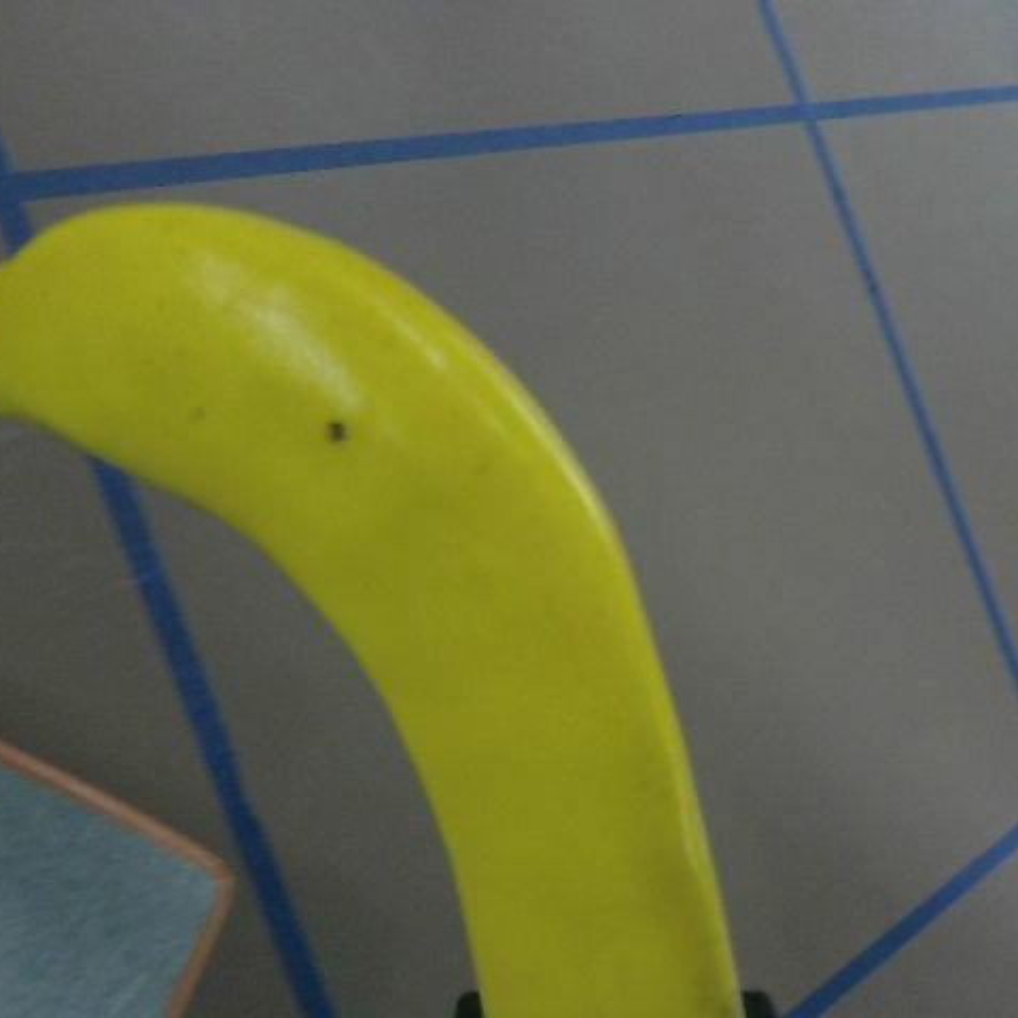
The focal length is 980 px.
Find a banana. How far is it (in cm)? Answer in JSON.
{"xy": [227, 355], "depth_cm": 12.4}
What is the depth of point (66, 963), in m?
0.241
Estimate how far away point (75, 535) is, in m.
0.301
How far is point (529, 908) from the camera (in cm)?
12.5
